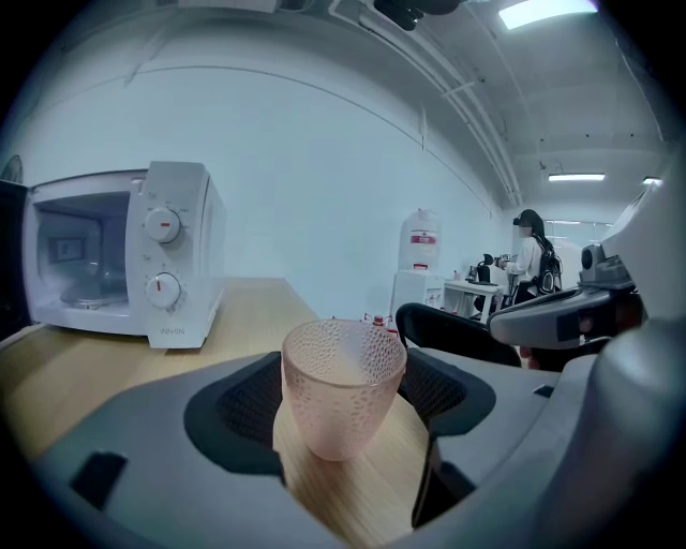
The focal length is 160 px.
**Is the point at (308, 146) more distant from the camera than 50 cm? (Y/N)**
Y.

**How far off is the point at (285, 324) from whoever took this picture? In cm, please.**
31.5 cm or so.

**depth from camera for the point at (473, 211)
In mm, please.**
It's 2049 mm away.

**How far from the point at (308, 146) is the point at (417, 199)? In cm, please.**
Looks like 104.7 cm.

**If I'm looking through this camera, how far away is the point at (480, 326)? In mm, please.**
Somewhere near 297 mm.

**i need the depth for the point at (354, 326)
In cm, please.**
It's about 10.4 cm away.

